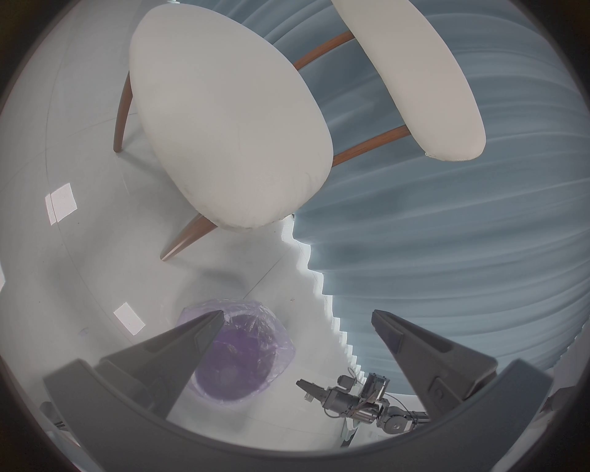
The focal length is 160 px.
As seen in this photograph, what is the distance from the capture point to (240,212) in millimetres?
128

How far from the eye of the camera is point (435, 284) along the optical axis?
1.860ft

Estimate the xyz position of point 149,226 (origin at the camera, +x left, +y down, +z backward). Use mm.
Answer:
(461, -33, -398)

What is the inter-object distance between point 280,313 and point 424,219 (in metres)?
0.738

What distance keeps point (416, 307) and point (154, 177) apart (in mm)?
1272

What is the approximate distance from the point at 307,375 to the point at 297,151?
1.075 m

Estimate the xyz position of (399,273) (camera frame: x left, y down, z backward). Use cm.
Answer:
(-49.9, 17.7, -66.9)

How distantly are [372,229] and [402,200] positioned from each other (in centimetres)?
16.6

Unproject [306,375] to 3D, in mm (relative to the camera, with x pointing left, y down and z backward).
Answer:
(-66, 807, -738)

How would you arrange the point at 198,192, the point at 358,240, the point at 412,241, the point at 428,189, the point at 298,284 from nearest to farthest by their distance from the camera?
the point at 198,192, the point at 428,189, the point at 412,241, the point at 358,240, the point at 298,284

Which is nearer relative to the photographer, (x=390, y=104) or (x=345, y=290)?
(x=390, y=104)

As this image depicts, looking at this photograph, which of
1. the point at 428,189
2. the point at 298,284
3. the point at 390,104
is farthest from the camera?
the point at 298,284

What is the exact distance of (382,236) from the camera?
24.69 inches

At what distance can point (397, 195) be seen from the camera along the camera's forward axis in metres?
0.522

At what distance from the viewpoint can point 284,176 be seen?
167mm

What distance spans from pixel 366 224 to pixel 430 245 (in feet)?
0.927

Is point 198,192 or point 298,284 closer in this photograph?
point 198,192

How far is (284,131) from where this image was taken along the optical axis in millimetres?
183

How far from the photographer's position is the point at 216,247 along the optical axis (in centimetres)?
56.7

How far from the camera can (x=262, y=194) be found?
0.143 metres

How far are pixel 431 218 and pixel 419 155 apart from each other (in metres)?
0.231

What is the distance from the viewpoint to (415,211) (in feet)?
1.610
